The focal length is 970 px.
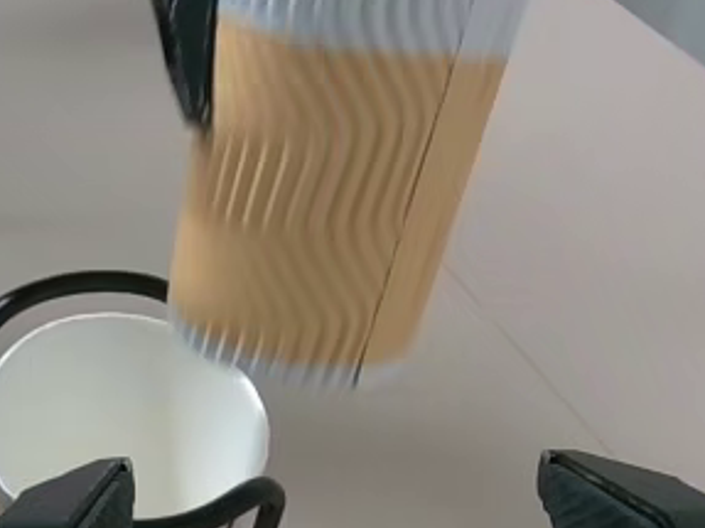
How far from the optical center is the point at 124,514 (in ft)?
0.314

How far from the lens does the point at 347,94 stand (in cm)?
16.3

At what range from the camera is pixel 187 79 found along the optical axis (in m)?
0.173

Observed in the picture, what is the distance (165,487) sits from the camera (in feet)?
0.833

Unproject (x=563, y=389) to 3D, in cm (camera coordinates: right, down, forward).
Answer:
(9.6, 5.9, 45.6)

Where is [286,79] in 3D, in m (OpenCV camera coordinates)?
(-0.011, -0.030, 0.162)

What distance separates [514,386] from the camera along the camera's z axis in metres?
0.448

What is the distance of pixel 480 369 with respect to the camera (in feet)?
1.480

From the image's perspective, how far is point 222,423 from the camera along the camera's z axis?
25.0 centimetres

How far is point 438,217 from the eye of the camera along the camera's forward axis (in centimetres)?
18.0

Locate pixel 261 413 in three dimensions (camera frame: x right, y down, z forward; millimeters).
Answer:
(-23, 38, 242)

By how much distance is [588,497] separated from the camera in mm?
94
